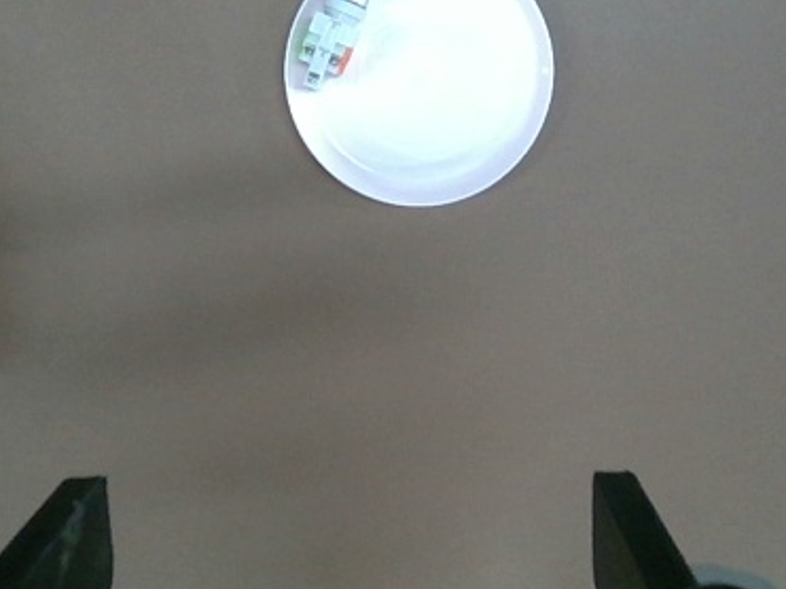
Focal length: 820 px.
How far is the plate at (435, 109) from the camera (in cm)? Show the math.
Real span ≈ 18.3 cm
Edge pixels: (284, 69), (551, 69)
Span in the image = 551 − 284 = 267 px
Depth = focal length × real span / span in the image = 820 × 18.3 / 267 = 56.2 cm
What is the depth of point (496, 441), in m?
0.626
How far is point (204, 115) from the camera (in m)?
0.585
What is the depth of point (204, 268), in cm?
60.4
